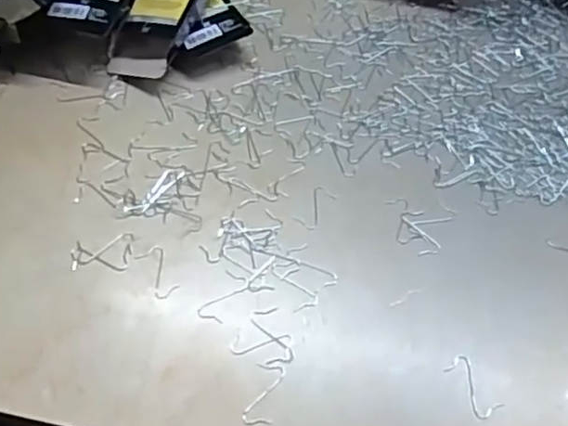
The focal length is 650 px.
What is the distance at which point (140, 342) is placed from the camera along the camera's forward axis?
37.5 centimetres

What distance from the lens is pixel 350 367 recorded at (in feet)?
1.227

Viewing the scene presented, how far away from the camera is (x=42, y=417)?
35.1 centimetres

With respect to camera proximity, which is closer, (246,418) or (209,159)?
(246,418)

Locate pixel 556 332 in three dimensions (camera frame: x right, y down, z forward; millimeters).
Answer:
(165, 72, 395)

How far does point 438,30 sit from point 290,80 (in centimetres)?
14.3

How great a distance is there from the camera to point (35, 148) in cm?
45.4

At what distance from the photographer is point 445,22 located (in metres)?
0.551

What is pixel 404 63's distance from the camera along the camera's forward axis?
1.714 ft

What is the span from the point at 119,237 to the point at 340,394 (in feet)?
0.550

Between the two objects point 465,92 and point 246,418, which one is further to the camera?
point 465,92

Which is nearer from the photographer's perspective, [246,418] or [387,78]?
[246,418]

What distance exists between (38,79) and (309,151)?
0.706ft

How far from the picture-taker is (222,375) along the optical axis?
36.6 centimetres

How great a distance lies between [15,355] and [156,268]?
0.299 ft

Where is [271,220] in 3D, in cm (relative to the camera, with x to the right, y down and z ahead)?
(-0.8, 0.5, 42.9)

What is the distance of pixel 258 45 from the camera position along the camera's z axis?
0.525 m

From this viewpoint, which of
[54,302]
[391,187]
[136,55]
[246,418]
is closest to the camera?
[246,418]

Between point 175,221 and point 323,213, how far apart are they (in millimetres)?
97

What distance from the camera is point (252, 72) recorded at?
0.507 meters

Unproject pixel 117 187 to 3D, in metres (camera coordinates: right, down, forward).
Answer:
(-0.112, -0.018, 0.439)

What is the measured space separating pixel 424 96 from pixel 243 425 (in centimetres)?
28.5

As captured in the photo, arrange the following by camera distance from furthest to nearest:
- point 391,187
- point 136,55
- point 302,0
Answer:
point 302,0
point 136,55
point 391,187
